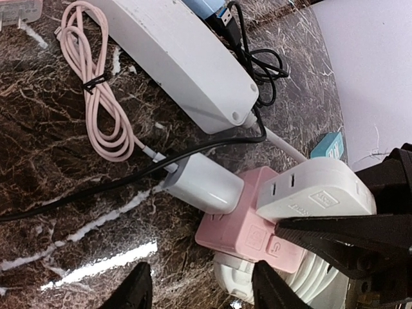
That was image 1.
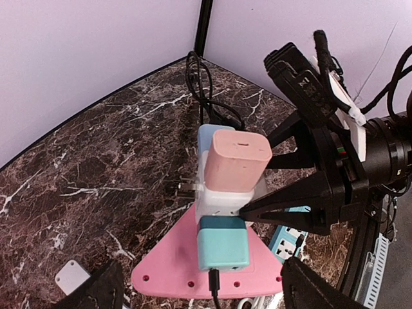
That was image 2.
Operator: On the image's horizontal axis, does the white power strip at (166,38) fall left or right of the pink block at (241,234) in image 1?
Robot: left
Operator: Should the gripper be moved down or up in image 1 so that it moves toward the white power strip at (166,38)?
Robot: up
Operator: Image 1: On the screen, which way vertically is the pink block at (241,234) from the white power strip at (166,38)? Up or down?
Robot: down
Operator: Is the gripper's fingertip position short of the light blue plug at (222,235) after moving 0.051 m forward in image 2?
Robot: Yes
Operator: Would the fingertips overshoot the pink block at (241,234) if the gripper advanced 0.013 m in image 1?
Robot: No
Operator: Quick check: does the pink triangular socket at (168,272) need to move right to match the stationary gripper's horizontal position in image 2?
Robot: Yes
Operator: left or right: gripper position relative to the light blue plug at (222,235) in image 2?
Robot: left
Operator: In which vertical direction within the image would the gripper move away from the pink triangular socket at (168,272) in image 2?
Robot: up
